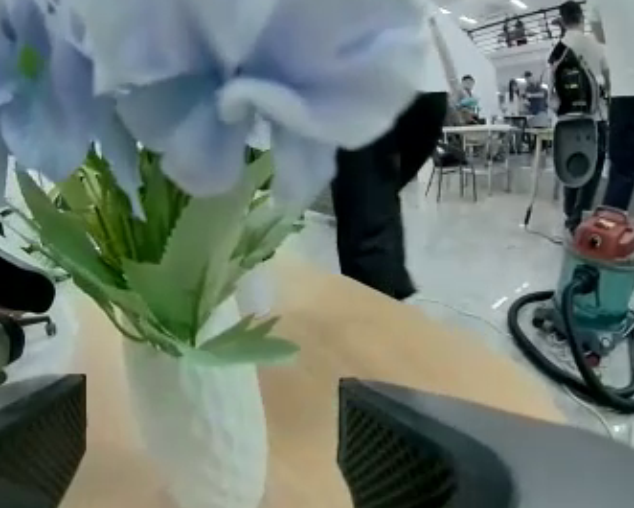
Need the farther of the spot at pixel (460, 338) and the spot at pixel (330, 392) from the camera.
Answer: The spot at pixel (460, 338)
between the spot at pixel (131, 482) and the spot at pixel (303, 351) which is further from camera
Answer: The spot at pixel (303, 351)
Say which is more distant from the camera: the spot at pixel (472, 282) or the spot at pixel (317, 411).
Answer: The spot at pixel (472, 282)
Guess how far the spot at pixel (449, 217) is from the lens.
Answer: Roughly 2.686 m
